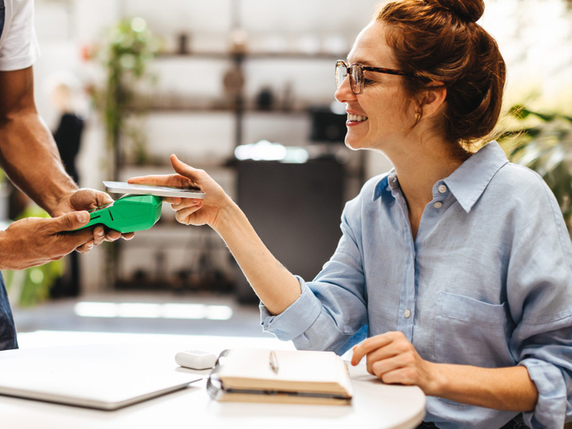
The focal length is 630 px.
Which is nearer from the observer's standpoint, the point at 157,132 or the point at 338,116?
the point at 338,116

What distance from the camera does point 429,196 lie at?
143cm

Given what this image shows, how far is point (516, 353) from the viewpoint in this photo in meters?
1.26

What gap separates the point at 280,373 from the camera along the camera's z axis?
0.96 metres

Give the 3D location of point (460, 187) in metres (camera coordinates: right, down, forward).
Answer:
(0.36, -0.06, 1.32)

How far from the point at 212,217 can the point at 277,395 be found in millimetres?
569

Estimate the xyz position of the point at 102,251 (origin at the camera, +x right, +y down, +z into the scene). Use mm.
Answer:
(-1978, 394, 6678)

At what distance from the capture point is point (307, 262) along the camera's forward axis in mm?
5672

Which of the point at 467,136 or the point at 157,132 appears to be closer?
the point at 467,136

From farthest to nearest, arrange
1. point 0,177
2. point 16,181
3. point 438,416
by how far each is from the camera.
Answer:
point 0,177
point 16,181
point 438,416

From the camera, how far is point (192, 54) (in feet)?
22.1

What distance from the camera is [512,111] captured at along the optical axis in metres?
1.66

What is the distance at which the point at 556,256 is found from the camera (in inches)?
46.7

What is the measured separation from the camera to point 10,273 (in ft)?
16.1

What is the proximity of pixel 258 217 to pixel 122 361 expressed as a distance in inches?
179

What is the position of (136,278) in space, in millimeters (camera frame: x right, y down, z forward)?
(-1645, 701, 6842)

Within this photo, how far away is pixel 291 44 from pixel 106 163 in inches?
93.9

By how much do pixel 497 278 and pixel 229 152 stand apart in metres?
6.03

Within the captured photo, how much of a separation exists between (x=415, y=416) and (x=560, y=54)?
540 cm

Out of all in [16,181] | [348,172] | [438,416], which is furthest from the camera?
[348,172]

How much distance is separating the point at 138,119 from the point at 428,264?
6007 mm

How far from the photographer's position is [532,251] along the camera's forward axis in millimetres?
1198

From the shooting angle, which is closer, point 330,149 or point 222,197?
point 222,197
